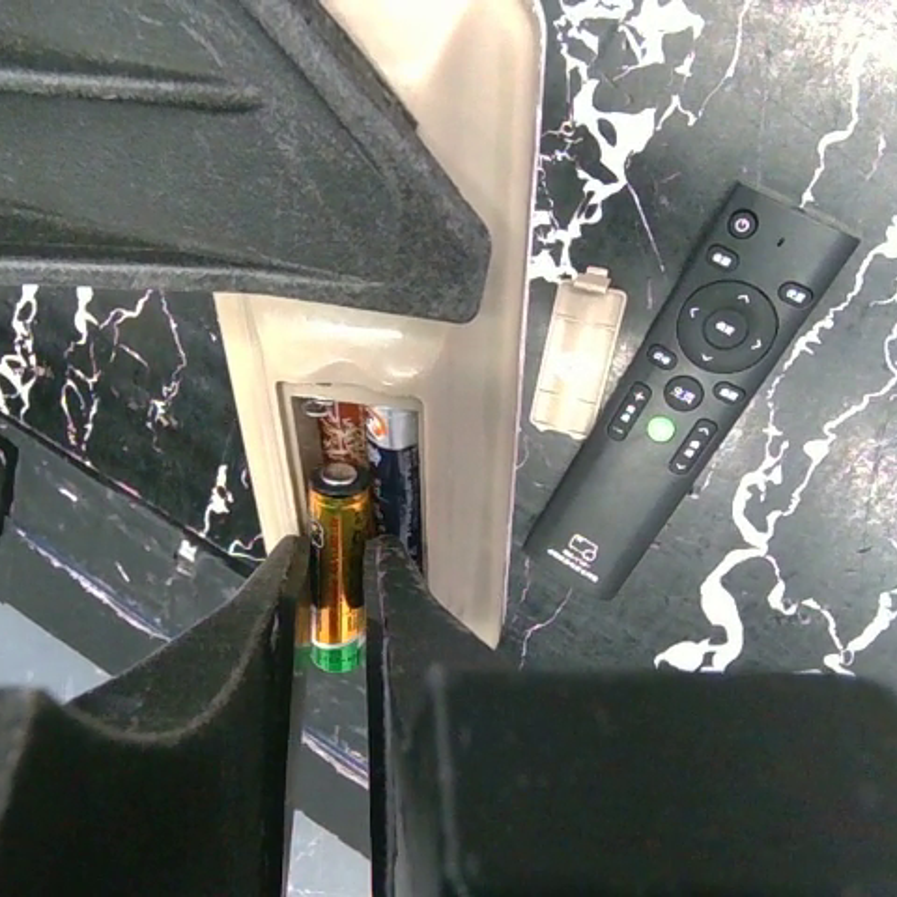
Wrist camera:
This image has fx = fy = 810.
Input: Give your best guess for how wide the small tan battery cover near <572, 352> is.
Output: About 0.024 metres
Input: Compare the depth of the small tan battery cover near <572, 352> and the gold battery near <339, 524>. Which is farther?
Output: The small tan battery cover
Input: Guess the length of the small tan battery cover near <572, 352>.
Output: About 0.061 metres
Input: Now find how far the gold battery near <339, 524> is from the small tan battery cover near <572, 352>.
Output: About 0.179 metres
